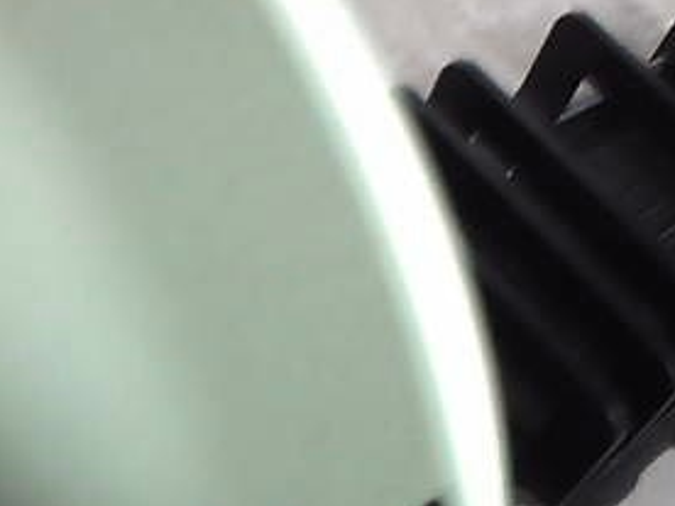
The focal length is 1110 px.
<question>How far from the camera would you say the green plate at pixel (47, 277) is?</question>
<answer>The depth is 6.9 inches.</answer>
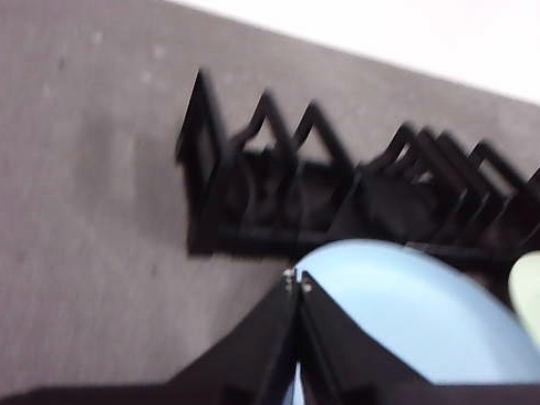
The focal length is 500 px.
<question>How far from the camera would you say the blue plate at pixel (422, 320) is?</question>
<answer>The depth is 14.2 inches.</answer>
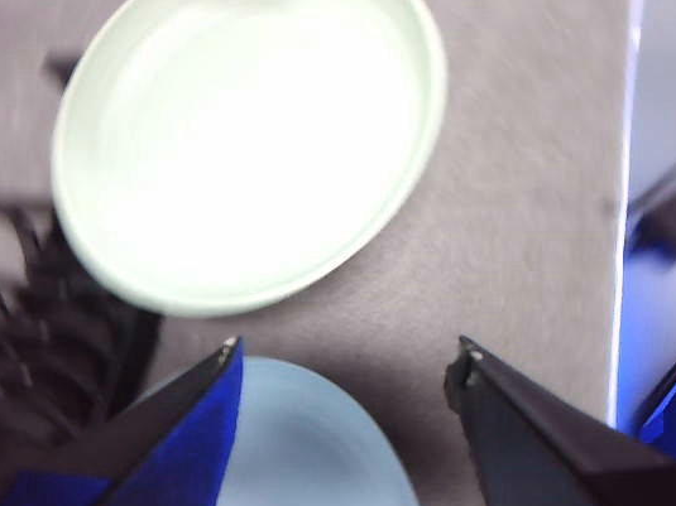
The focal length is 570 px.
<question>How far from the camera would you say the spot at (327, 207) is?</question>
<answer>The depth is 13.3 inches.</answer>
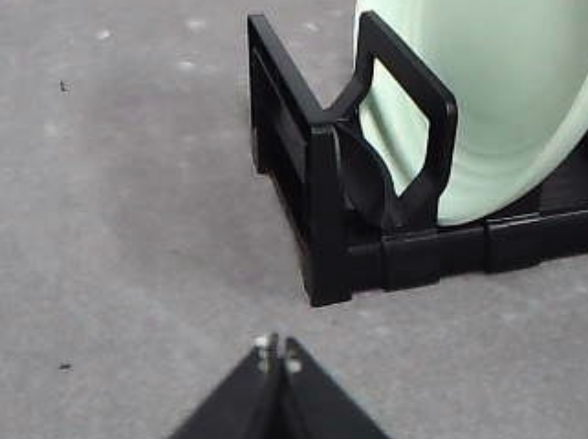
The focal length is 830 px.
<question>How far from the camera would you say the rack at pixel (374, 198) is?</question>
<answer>The depth is 13.6 inches.</answer>
